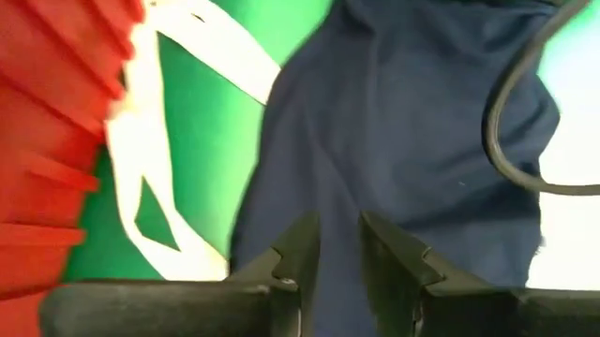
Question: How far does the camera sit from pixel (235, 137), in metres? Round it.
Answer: 0.21 m from the camera.

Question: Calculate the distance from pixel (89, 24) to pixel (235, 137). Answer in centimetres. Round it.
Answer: It's about 10 cm.

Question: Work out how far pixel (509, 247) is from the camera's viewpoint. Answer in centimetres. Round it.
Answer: 20 cm.

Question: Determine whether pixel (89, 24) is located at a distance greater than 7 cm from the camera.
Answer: Yes

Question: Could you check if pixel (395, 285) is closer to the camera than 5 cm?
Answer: No

